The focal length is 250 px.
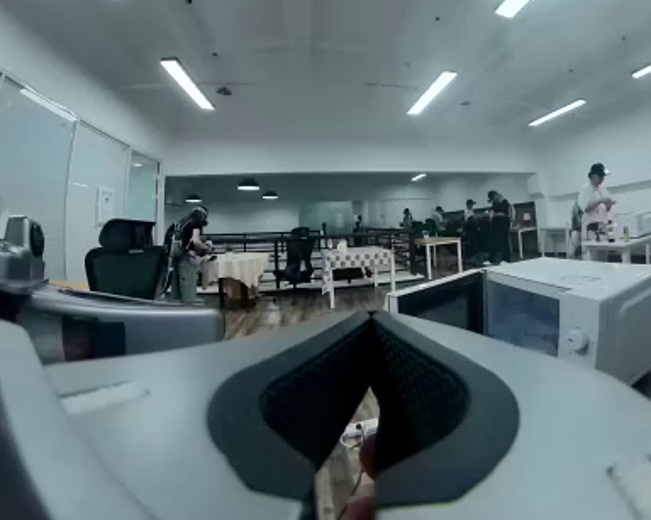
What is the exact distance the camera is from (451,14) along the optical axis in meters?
1.857

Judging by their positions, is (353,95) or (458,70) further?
(353,95)

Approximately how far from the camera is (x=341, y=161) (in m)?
4.406

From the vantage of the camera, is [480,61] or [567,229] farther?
[567,229]

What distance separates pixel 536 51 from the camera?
1995 mm

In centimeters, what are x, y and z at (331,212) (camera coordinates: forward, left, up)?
(575.1, -11.9, 105.6)

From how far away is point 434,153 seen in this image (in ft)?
14.459

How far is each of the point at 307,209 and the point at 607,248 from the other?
17.463ft

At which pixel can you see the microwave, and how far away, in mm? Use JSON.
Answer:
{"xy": [587, 305], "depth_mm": 316}

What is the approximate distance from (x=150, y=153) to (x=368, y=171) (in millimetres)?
3895

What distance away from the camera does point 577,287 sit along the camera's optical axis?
14.46 inches

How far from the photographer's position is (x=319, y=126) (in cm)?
428.3

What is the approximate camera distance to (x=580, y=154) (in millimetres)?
3296

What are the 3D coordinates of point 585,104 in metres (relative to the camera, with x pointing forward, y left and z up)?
(2.697, -4.920, 2.673)

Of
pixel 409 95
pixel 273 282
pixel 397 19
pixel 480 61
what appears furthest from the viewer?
pixel 273 282

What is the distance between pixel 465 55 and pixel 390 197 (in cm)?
346.2

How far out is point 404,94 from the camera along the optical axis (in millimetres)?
3742

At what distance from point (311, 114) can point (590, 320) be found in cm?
487.1
